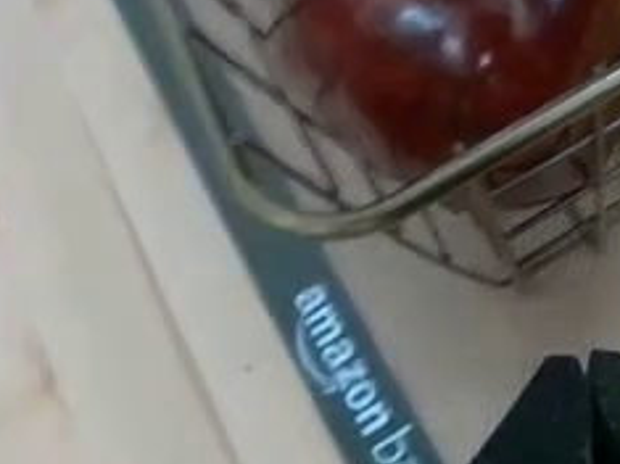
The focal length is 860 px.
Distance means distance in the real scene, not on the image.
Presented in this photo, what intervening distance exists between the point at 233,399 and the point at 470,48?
0.496ft

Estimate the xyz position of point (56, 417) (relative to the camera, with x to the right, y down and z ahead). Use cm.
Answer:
(-7.7, 5.9, 29.1)

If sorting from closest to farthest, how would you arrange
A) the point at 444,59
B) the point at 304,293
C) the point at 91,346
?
1. the point at 444,59
2. the point at 304,293
3. the point at 91,346

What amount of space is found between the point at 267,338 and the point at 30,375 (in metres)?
0.083

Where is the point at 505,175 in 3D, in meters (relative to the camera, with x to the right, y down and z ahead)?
(0.038, -0.011, 0.162)

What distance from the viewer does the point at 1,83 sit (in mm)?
361

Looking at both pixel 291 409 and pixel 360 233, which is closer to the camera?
pixel 360 233

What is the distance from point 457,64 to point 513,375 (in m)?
0.113

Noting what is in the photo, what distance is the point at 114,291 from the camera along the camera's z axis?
30.1 centimetres

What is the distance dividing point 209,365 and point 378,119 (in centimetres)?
13.2

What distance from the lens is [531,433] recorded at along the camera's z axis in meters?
0.078

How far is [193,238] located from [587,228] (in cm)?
13.0

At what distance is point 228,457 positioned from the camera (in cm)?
26.2

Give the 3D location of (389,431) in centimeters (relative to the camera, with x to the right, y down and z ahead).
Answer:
(2.3, 5.7, 24.5)

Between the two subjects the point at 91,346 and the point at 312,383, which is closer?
the point at 312,383

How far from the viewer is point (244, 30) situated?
0.325 meters

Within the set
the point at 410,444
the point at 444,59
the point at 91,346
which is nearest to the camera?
the point at 444,59

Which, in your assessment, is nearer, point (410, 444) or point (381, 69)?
point (381, 69)

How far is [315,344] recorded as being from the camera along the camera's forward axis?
265 mm

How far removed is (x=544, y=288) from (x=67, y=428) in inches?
6.12

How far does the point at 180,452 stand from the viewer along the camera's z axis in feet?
0.883

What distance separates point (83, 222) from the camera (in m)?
0.318

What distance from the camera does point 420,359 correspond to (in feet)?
0.820
